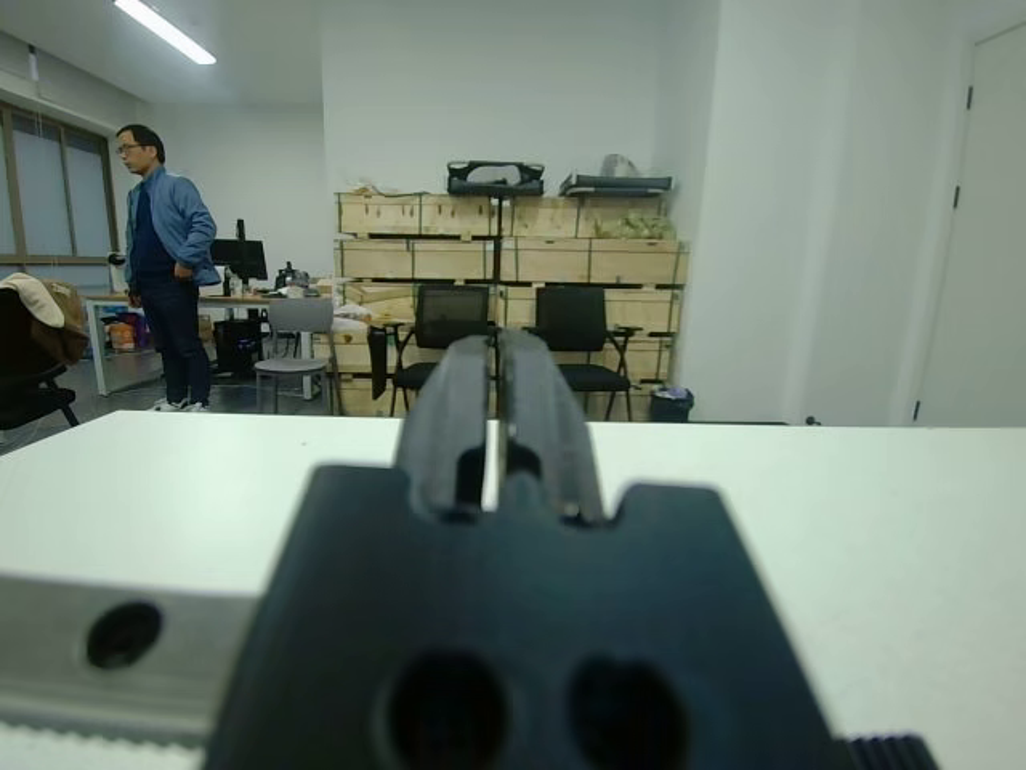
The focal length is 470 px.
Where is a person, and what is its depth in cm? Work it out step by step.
Position in the image: (162, 263)
Endpoints: (125, 270), (213, 265)
Size in pixels = √((213 - 125)² + (270 - 265)²) = 88 px
Physical size ≈ 45.4 cm
Depth = focal length · physical size / size in pixels = 470 · 45.4 / 88 = 242.5 cm
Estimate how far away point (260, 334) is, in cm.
336.9
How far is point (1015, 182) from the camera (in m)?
1.871
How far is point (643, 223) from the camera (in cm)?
274.5
